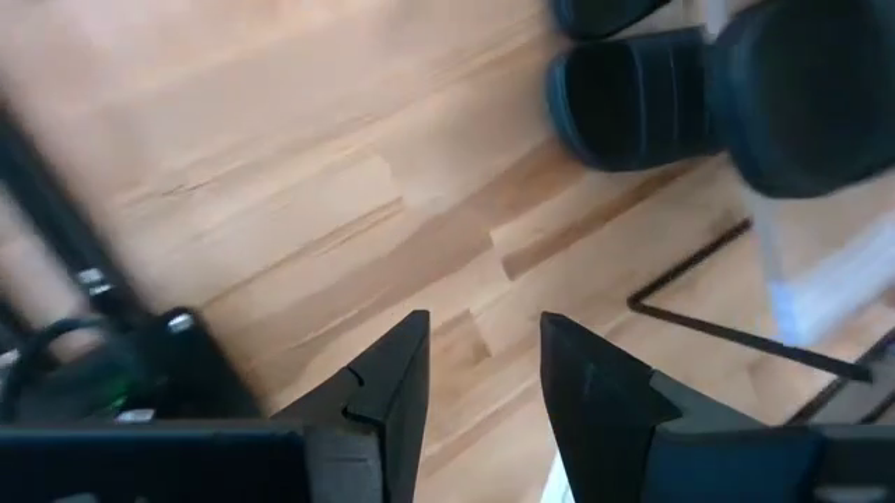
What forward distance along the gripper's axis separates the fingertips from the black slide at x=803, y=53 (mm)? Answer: 126 millimetres
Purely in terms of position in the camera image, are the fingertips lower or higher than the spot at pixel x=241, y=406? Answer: higher
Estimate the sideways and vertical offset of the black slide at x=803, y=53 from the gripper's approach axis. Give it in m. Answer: right by 0.149 metres, then up by 0.072 metres
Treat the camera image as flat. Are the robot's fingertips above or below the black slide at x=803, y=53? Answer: below
